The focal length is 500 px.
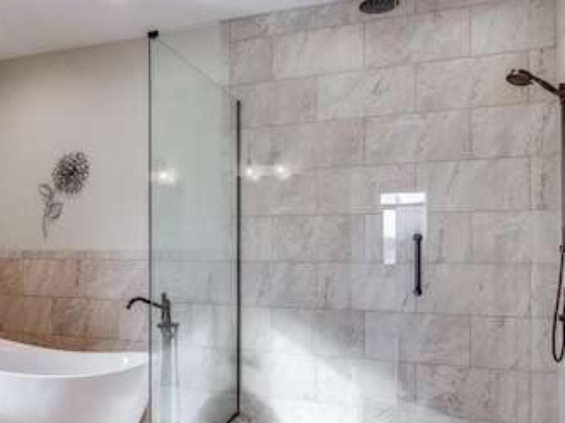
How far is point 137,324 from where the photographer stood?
3366 mm

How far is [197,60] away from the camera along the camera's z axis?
3.01 m

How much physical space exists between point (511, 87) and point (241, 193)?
5.15ft

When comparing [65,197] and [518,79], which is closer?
[518,79]

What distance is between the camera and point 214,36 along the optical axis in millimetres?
3189

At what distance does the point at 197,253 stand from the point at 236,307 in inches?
21.0

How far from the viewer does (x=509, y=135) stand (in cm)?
282

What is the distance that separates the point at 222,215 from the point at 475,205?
4.61ft

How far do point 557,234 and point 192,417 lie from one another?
2.13m

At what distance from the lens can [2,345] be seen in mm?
3051

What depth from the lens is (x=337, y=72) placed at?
10.1 ft

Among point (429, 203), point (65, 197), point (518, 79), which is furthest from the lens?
point (65, 197)

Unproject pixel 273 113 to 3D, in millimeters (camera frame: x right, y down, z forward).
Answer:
(-69, -593, 3158)

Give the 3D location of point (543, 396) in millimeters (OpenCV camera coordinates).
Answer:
(1344, 974, 2708)

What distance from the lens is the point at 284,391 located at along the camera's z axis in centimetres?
305

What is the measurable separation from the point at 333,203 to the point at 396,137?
19.9 inches

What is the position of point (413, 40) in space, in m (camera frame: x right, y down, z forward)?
(0.71, -0.94, 2.99)

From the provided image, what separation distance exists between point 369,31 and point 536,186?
4.11ft

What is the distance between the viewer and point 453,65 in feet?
9.60

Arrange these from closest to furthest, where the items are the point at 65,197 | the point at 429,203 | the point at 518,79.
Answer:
the point at 518,79
the point at 429,203
the point at 65,197

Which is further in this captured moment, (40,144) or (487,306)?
(40,144)

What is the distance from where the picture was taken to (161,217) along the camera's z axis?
255 cm
